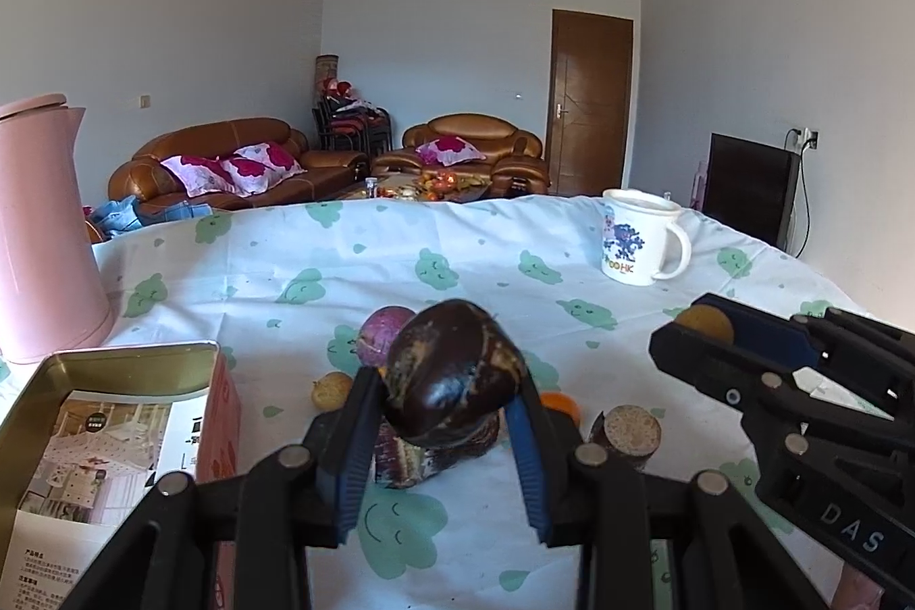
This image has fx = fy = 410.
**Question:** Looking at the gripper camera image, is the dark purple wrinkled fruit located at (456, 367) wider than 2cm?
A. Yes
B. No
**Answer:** A

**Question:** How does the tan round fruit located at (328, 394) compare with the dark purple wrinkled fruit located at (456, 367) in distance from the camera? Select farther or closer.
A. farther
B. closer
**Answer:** A

